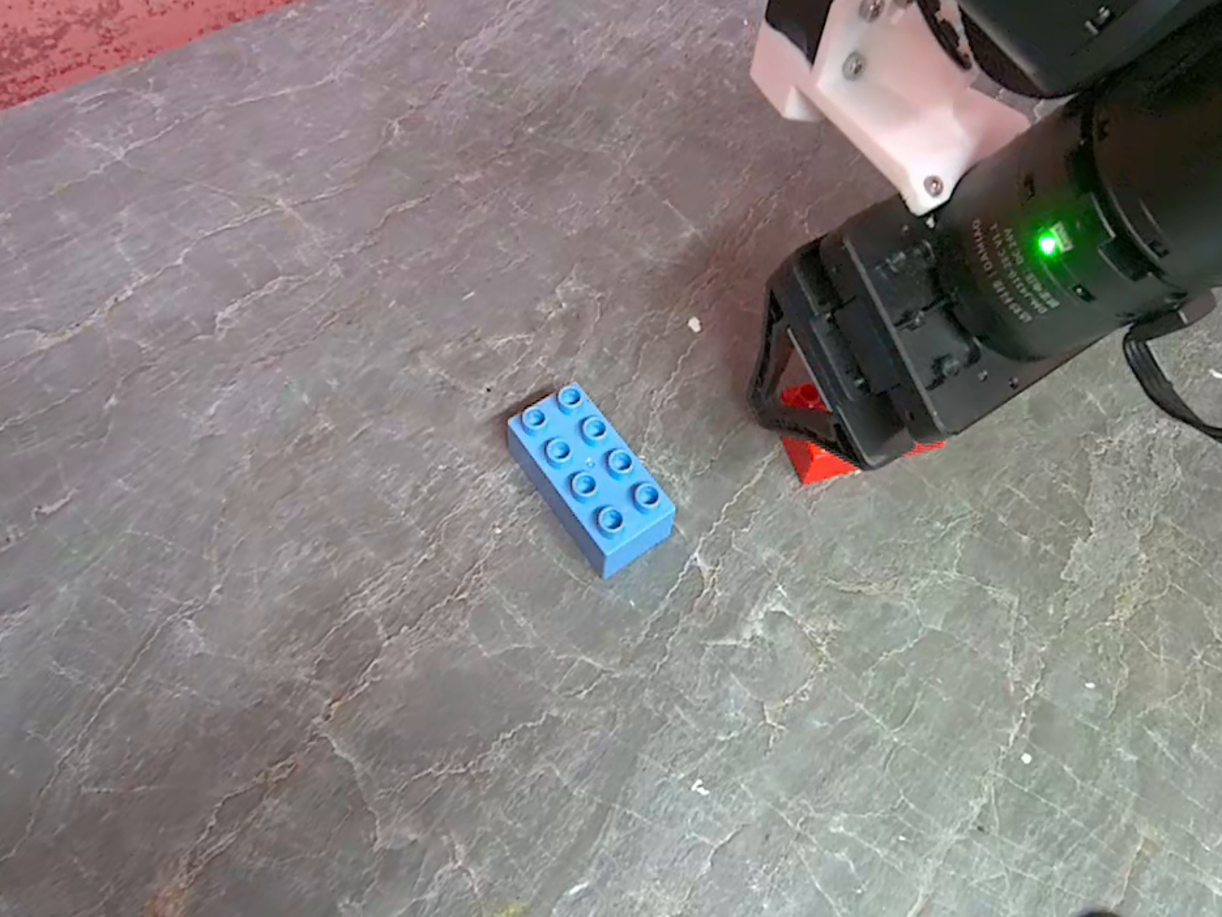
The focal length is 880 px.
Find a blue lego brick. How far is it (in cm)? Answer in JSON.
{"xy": [572, 451], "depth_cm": 32.0}
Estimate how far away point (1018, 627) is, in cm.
32.3
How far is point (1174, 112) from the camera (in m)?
0.190
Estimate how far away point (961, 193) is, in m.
0.249
